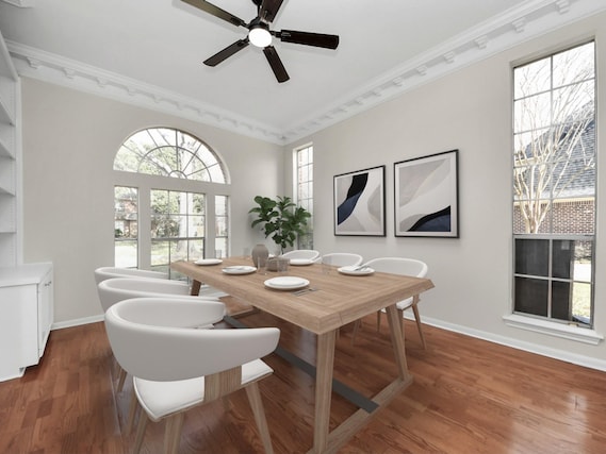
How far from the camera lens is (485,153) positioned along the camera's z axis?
8.06 ft

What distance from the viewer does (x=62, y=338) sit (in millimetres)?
2773

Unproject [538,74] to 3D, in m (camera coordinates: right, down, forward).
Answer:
(2.20, -1.42, 2.24)

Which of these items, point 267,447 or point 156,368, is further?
point 267,447

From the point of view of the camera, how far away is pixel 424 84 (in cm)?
293

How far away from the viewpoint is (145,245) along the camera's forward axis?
3.65 meters

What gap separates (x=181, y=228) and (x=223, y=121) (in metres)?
1.90

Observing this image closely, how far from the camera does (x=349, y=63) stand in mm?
2991

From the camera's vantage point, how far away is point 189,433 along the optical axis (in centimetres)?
143

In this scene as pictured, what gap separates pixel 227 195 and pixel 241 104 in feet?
4.84

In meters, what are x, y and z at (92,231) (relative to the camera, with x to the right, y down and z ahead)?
(-2.59, 0.05, 3.27)

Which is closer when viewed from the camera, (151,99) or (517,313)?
(517,313)

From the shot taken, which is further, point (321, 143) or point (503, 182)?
point (321, 143)

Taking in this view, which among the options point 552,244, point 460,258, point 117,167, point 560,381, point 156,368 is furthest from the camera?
point 117,167

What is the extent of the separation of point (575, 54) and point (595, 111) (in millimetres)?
563

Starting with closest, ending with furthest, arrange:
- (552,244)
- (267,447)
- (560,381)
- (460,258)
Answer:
(267,447) → (560,381) → (552,244) → (460,258)

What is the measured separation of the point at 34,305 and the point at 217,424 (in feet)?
6.00

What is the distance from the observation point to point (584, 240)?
1982 mm

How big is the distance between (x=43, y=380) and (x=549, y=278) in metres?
4.24

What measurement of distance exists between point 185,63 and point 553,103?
12.6 feet

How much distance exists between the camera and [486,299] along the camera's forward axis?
2458 mm

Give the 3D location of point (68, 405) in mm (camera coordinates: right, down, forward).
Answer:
(-1493, 1146, 1707)

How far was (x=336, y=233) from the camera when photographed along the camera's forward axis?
4.07m
